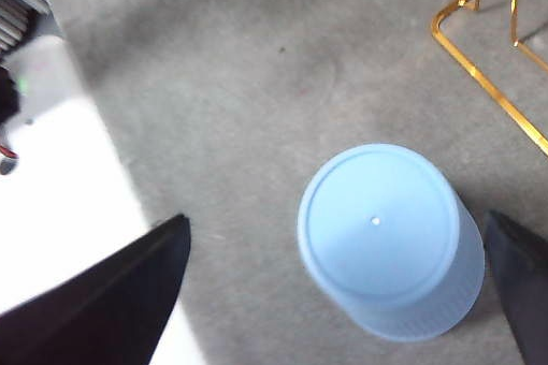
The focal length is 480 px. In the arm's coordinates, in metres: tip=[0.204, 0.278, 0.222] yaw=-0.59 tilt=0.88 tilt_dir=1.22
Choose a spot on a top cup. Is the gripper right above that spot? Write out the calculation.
Top cup: pixel (377, 227)
Spot straight below the gripper: (394, 280)
Offset right in the image ≈ -0.006 m
Offset up in the image ≈ 0.021 m
Image right, in the arm's axes = (cos(yaw), sin(yaw)) = (cos(-0.59), sin(-0.59)) = (0.831, -0.556)
Image up, in the arm's axes = (-sin(yaw), cos(yaw)) = (0.556, 0.831)
Move = offset right × image right + offset up × image up = -0.006 × (0.831, -0.556) + 0.021 × (0.556, 0.831) = (0.007, 0.021) m
Target = tip + move = (0.204, 0.278) + (0.007, 0.021) = (0.211, 0.299) m
Length of the move = √(0.007² + 0.021²) = 0.022 m
Lined up (within 0.02 m)? 0.022 ≥ 0.02, so no
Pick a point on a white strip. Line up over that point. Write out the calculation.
White strip: pixel (51, 209)
Spot straight below the gripper: (394, 280)
Offset right in the image ≈ -0.276 m
Offset up in the image ≈ 0.073 m
Image right, in the arm's axes = (cos(yaw), sin(yaw)) = (cos(-0.59), sin(-0.59)) = (0.831, -0.556)
Image up, in the arm's axes = (-sin(yaw), cos(yaw)) = (0.556, 0.831)
Move = offset right × image right + offset up × image up = -0.276 × (0.831, -0.556) + 0.073 × (0.556, 0.831) = (-0.189, 0.214) m
Target = tip + move = (0.204, 0.278) + (-0.189, 0.214) = (0.015, 0.492) m
Length of the move = √((-0.189)² + 0.214²) = 0.286 m
Lined up already (within 0.02 m)? 0.286 ≥ 0.02, so no
